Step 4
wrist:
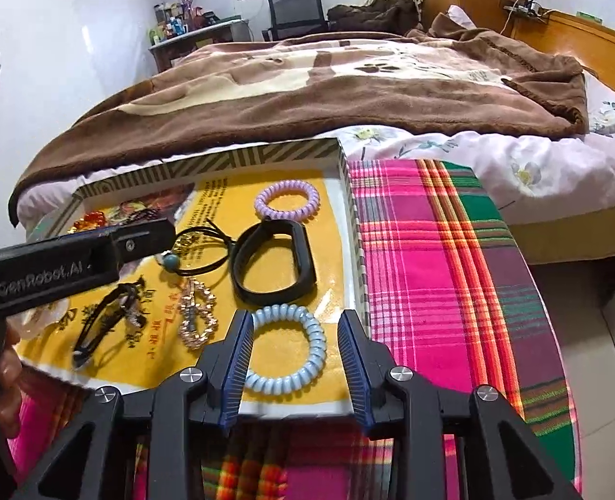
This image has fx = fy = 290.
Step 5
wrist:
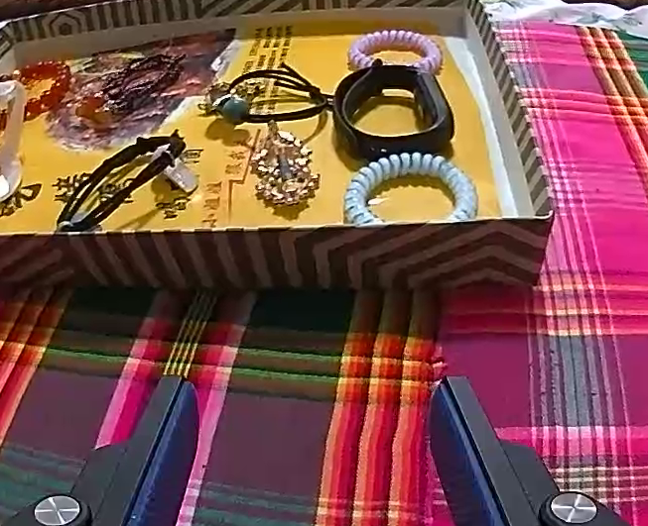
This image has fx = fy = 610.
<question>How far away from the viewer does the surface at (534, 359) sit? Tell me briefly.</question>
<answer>Somewhere near 197mm.</answer>
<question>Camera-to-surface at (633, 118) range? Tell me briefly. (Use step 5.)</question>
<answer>291mm from the camera.</answer>
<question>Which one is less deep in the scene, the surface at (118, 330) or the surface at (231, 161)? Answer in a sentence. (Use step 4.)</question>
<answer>That's the surface at (118, 330).</answer>
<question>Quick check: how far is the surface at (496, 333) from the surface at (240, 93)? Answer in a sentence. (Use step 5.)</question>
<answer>They're about 192mm apart.</answer>
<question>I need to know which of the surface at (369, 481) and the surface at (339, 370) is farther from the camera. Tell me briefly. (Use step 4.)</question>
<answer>Looks like the surface at (339, 370).</answer>
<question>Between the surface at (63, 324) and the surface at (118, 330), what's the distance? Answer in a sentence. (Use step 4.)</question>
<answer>That's roughly 72mm.</answer>
